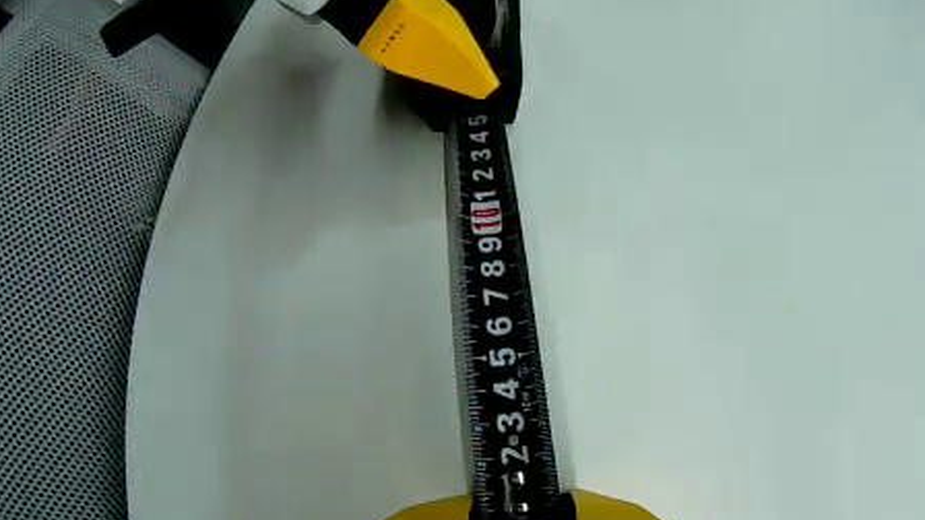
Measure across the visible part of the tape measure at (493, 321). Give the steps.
Actual size ~ 2.3 cm
Edges: (457, 326), (532, 317)
Size in the image = sqrt((532 - 457)**2 + (326 - 317)**2) = 76 px
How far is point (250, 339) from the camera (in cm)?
14.5
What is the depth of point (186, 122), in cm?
22.1
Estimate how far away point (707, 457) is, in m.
0.126
